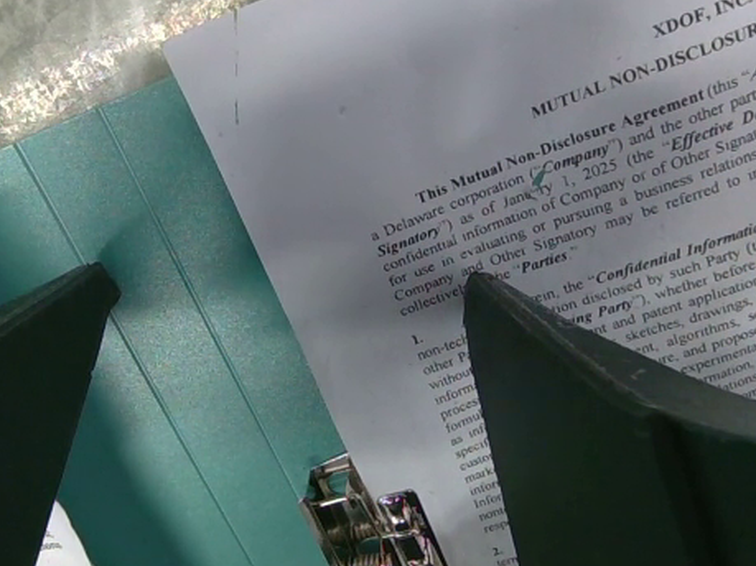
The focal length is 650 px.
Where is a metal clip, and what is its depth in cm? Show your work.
Location: (381, 548)
Opposite edges: (329, 560), (424, 512)
Size in pixels = √((424 - 329)² + (560 - 512)²) = 106 px
Real size ≈ 3.0 cm
Distance from the camera = focal length · real size / size in pixels = 650 · 3.0 / 106 = 18.4 cm
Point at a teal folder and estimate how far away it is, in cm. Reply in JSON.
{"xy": [205, 428], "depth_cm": 16.5}
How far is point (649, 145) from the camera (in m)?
0.14
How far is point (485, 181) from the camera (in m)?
0.14
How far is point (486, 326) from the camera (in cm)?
13.0
